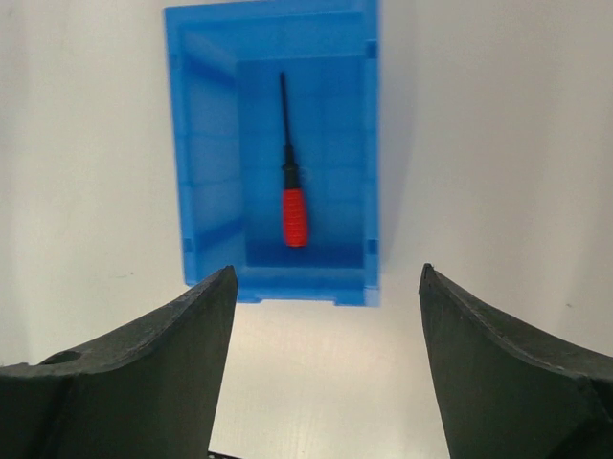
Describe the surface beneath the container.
A plain, pale, whitish surface.

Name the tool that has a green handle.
None; the screwdriver's handle is red and black.

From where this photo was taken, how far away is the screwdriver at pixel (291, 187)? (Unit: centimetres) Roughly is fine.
40 cm

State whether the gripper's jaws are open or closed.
The gripper's jaws are open, with a wide gap between them.

